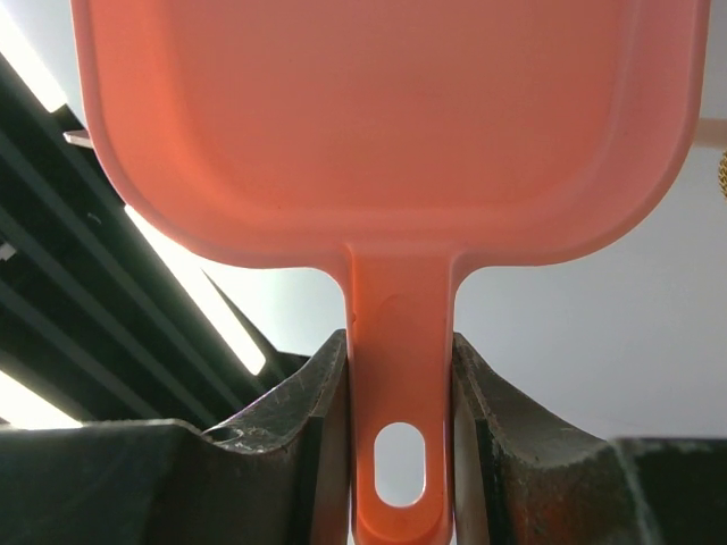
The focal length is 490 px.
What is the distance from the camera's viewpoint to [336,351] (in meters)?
0.121

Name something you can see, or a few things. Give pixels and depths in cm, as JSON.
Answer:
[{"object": "pink dustpan", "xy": [394, 125], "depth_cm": 11.8}]

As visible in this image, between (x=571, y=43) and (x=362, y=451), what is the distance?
4.29 inches

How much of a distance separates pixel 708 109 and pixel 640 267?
26.3 cm

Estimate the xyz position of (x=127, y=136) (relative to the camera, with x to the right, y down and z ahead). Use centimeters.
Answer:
(-5.3, -3.1, 11.7)

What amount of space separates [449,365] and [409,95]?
0.212ft

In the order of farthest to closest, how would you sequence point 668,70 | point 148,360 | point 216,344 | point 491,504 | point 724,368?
point 216,344
point 148,360
point 724,368
point 668,70
point 491,504

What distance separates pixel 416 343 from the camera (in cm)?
11.6

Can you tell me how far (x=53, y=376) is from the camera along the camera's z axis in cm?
205.0

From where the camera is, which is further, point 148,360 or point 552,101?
point 148,360

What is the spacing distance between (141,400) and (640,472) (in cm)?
255.6

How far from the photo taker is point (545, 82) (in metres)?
0.114

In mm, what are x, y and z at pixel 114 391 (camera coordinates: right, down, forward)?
(-1070, 514, 2210)

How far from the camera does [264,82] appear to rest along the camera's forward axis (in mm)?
118

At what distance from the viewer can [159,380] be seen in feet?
7.697

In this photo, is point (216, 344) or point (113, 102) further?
point (216, 344)

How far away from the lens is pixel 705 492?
0.098 feet

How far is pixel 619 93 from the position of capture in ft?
0.371
